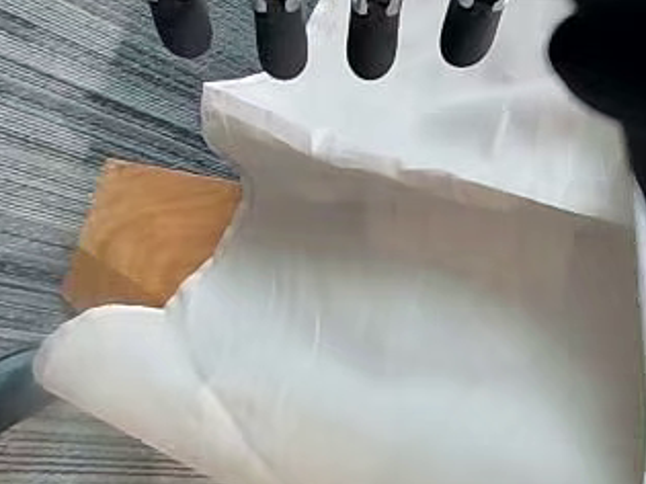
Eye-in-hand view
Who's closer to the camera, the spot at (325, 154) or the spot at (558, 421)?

The spot at (558, 421), I think.

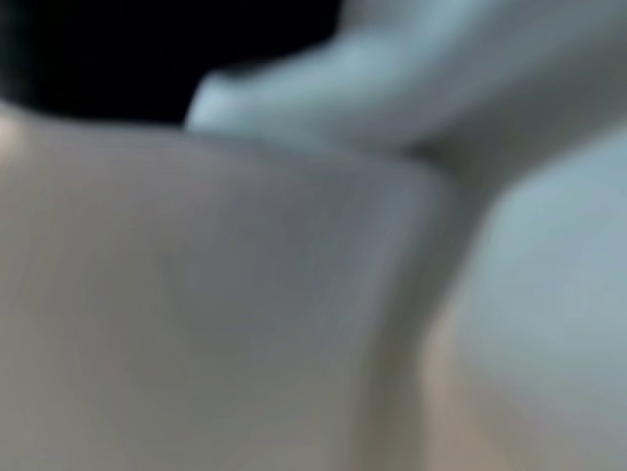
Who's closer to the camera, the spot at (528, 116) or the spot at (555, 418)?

The spot at (528, 116), I think.

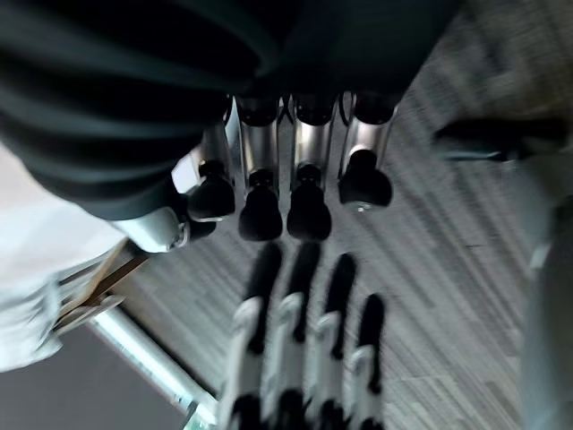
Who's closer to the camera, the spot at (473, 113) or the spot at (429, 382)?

The spot at (473, 113), I think.

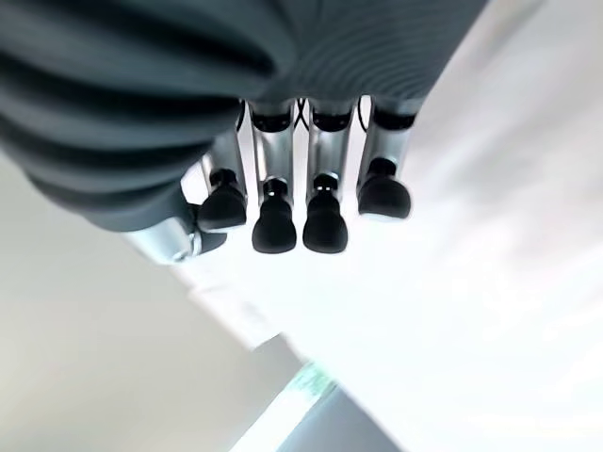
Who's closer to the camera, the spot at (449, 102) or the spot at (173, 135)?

The spot at (173, 135), I think.

